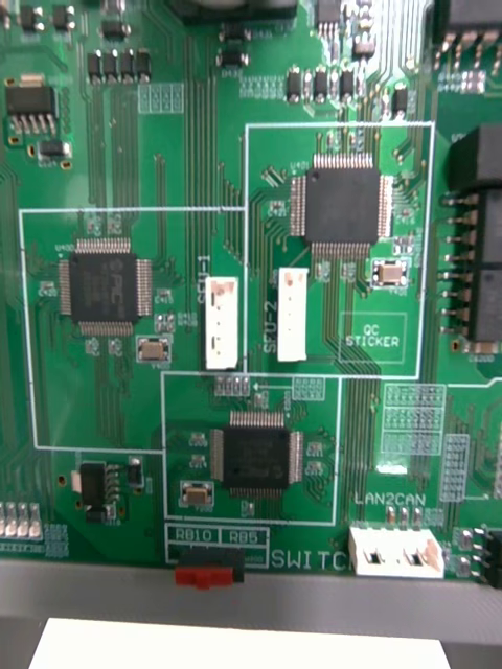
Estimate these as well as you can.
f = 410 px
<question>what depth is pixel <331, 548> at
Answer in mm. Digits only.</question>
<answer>63</answer>
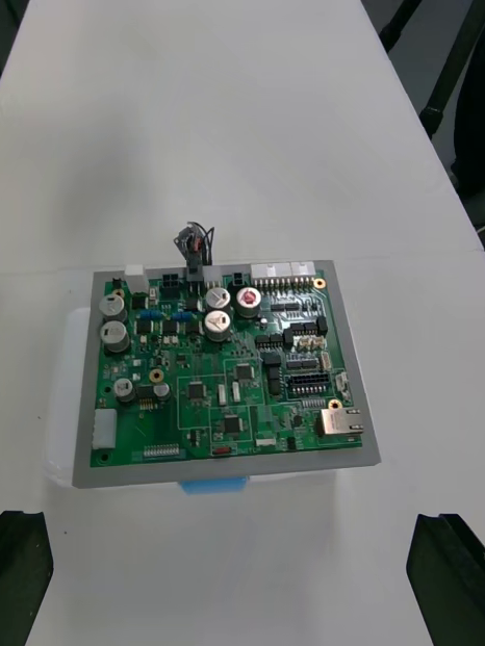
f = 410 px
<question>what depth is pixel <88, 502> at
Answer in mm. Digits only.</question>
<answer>368</answer>
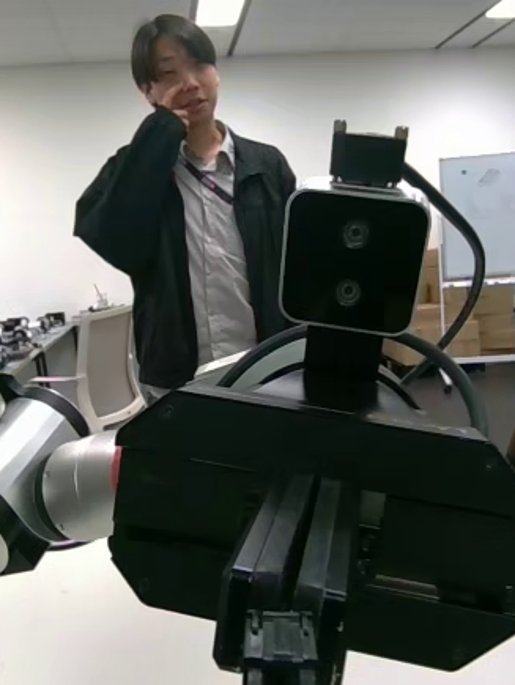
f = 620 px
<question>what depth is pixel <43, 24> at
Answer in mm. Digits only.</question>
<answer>4282</answer>
